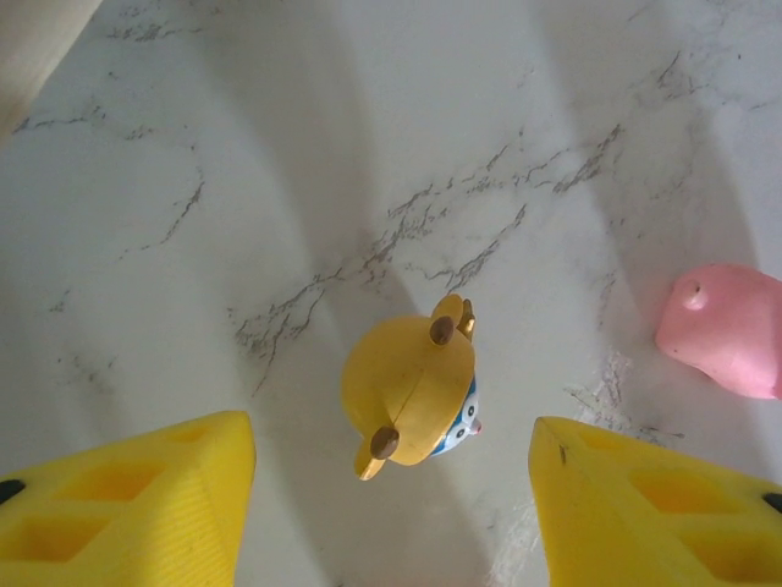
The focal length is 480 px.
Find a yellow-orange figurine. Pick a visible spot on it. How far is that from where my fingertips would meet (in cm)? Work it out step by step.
Where the fingertips would meet: at (394, 440), depth ~ 9.5 cm
Yellow-orange figurine: at (409, 394), depth ~ 8.7 cm
Forward = object depth - fingertip depth = 8.7 - 9.5 = -0.8 cm
Right of the fingertips ~ 0.3 cm
Down from the fingertips ~ -1.1 cm
Total distance = sqrt(forward**2 + right**2 + down**2) = sqrt((-0.8)**2 + 0.3**2 + (-1.1)**2) = 1.4 cm
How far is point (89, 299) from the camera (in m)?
0.12
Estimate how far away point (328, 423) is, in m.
0.12
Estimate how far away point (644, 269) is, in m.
0.14
